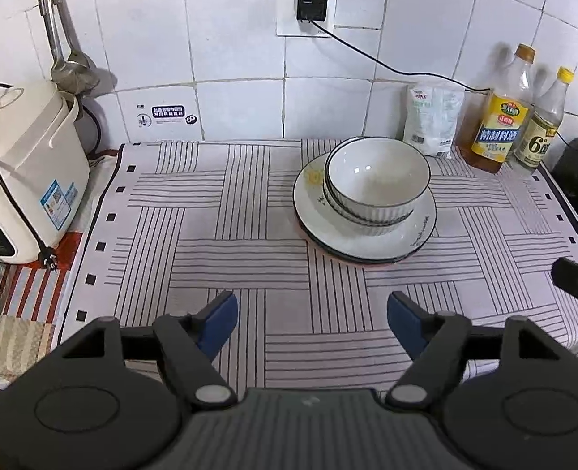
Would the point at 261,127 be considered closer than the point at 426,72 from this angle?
No

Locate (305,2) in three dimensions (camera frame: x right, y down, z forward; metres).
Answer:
(0.017, -0.294, 0.352)

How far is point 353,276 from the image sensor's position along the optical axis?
1.489 feet

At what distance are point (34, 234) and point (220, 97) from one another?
378mm

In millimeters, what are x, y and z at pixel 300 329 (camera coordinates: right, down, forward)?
(14, 119, 411)

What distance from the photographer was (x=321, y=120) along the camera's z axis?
591 millimetres

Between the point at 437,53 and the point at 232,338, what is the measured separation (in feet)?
1.789

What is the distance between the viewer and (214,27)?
1.418 ft

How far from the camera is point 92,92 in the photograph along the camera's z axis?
49.5 cm

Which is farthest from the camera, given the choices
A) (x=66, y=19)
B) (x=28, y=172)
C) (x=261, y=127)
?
(x=261, y=127)

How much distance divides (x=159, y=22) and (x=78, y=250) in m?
0.381

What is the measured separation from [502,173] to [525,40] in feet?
0.907

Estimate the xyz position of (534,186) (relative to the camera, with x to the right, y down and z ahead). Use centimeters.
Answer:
(50.9, -9.6, 55.6)

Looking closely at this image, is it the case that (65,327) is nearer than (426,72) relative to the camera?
Yes

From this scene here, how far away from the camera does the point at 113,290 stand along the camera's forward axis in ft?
1.441

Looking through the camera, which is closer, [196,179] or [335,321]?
[335,321]

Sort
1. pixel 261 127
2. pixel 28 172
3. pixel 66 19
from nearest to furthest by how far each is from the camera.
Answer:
pixel 28 172 → pixel 66 19 → pixel 261 127

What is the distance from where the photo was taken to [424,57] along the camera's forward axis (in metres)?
0.476

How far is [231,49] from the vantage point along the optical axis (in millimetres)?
467

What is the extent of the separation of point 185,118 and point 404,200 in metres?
0.414

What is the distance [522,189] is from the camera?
55.1cm

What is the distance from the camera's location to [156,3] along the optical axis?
38.5cm

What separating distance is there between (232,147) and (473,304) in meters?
0.489
